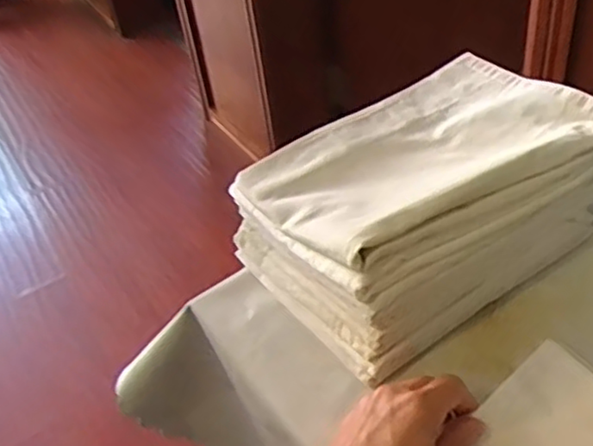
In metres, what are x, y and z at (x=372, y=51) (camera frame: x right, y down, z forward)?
(0.217, -0.489, 1.890)

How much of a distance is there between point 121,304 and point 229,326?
0.965m

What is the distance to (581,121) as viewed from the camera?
54.4cm

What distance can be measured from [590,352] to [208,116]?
1.770 m

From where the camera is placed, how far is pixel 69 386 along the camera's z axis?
1420 mm

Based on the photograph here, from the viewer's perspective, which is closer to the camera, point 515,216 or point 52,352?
point 515,216

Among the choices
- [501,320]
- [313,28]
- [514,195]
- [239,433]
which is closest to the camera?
[514,195]

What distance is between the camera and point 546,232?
1.845 feet

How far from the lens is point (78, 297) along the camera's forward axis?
1.576 metres

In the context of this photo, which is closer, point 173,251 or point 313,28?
point 173,251

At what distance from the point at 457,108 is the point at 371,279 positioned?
0.802 ft

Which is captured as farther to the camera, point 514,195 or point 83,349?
point 83,349

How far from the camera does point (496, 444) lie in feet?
1.549

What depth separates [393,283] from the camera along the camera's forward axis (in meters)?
0.475

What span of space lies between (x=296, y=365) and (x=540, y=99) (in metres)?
0.312

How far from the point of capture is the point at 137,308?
4.886ft

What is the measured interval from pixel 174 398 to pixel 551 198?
16.90 inches

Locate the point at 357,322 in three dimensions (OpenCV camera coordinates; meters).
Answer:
(0.048, 0.077, 0.524)

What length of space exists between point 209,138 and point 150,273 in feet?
2.533

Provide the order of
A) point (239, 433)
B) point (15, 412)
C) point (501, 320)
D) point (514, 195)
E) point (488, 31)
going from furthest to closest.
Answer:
1. point (488, 31)
2. point (15, 412)
3. point (239, 433)
4. point (501, 320)
5. point (514, 195)

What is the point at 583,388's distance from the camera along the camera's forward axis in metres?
0.494

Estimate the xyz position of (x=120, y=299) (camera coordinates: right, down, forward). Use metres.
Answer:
(-0.393, 0.171, 1.521)

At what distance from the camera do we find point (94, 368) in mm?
1439
